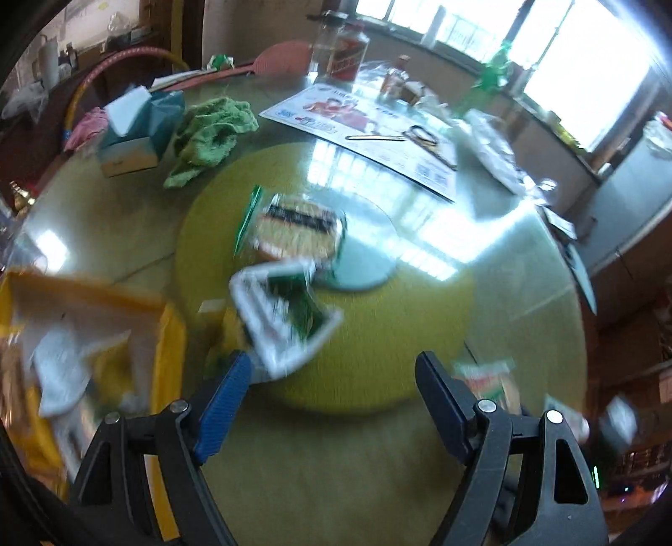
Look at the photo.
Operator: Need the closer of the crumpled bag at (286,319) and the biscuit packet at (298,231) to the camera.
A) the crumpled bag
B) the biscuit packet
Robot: A)
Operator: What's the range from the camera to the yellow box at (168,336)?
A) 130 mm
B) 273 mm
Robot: A)
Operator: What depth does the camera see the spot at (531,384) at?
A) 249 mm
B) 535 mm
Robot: A)
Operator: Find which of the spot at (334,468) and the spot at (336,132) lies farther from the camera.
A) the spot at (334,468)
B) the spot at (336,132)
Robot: B)
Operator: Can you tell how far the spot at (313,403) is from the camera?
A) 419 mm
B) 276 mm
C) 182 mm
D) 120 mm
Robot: C)
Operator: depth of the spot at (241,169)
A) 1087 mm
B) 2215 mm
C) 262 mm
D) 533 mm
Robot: C)
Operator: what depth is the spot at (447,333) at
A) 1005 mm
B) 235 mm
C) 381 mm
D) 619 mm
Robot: B)
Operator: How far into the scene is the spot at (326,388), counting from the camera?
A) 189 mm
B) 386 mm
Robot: A)
